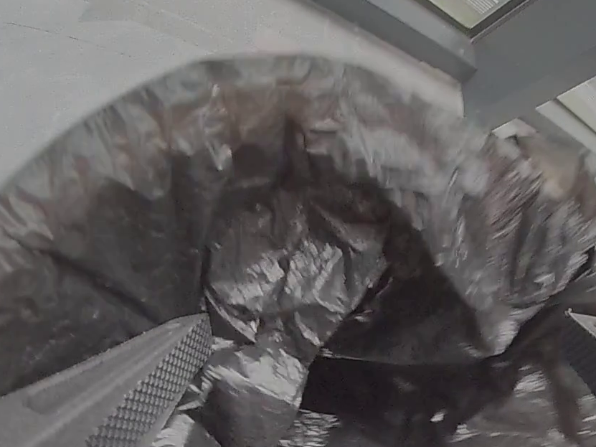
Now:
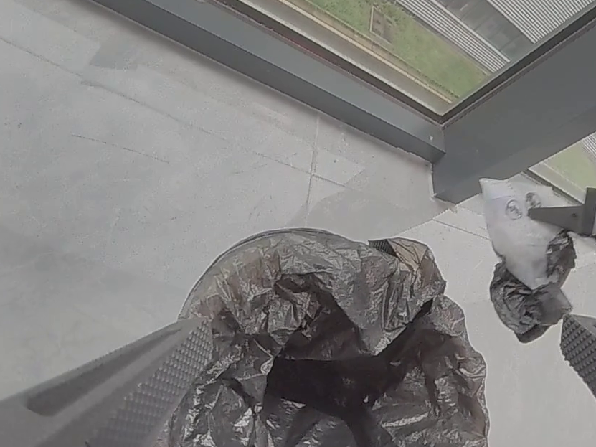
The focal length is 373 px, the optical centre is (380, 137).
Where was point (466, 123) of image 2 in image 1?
[495, 39]
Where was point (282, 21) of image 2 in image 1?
out of view
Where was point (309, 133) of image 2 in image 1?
[316, 36]
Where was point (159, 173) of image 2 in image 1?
[116, 71]
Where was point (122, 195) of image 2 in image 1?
[63, 99]
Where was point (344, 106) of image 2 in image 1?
[360, 5]
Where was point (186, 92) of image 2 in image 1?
out of view
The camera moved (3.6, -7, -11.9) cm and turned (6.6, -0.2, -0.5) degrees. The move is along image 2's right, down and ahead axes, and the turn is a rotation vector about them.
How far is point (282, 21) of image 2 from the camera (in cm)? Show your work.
Same point in image 1: out of view, so can't triangulate
Depth ≈ 58.3 cm
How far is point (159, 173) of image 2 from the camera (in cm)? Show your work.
Same point in image 1: (116, 71)
Lens distortion: too large to triangulate
Depth ≈ 40.4 cm
